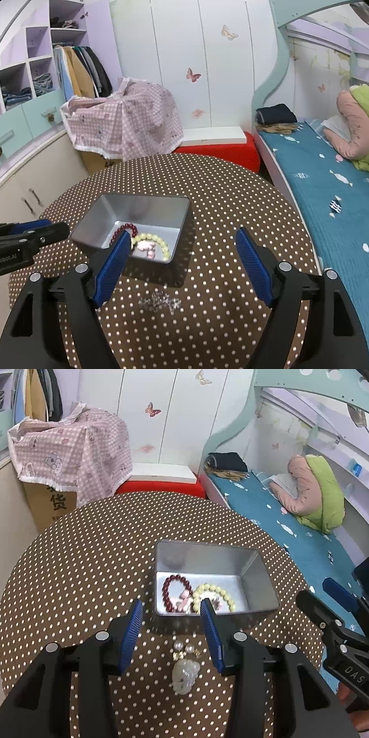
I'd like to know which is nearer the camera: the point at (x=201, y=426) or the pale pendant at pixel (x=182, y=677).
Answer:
the pale pendant at pixel (x=182, y=677)
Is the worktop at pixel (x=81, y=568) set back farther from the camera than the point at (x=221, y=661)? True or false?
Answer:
true
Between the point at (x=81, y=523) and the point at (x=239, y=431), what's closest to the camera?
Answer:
the point at (x=81, y=523)
